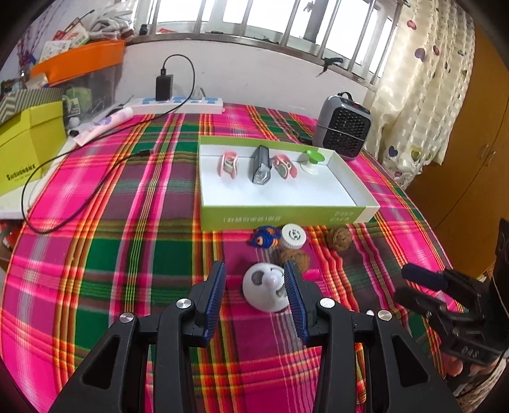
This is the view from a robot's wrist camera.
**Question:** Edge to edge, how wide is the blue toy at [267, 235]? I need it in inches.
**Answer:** Close to 1 in.

